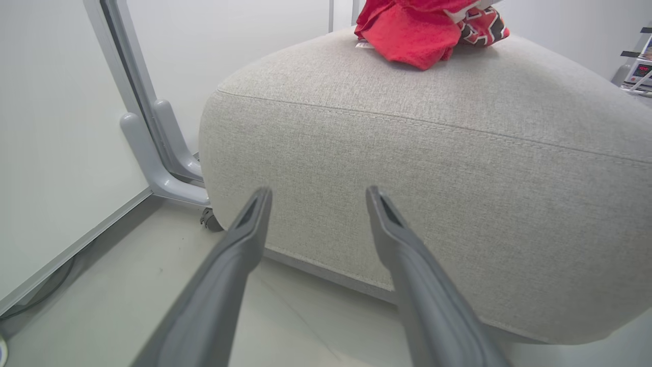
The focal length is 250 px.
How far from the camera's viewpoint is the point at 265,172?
296mm

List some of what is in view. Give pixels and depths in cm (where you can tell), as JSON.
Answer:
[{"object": "grey seat", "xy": [408, 152], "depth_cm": 23.1}, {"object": "grey metal frame leg", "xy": [152, 152], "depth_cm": 54.3}, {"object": "red display", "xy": [642, 69]}, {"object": "clothing", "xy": [408, 30], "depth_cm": 26.3}, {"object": "small caster", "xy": [208, 218]}]

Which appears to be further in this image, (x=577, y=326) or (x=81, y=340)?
(x=81, y=340)

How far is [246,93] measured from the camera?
298 millimetres

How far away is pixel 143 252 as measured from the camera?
50.3cm

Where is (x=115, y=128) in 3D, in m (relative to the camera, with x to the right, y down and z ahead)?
(-0.401, -0.090, 0.460)

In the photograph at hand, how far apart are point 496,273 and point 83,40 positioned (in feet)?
2.161

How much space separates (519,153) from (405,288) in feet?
0.661

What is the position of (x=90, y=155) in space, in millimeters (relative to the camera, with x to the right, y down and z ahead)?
(-420, -36, 426)

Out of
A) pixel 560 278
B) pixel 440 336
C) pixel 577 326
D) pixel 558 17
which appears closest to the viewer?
pixel 440 336

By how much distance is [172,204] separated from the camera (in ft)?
2.031

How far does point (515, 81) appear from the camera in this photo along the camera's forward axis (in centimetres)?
24.7

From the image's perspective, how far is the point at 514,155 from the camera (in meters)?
0.206

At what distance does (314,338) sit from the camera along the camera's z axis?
0.387 m

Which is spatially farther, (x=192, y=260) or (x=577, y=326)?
(x=192, y=260)

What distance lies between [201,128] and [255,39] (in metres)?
0.600

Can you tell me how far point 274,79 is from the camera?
0.297 m

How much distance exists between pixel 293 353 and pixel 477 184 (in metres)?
0.351
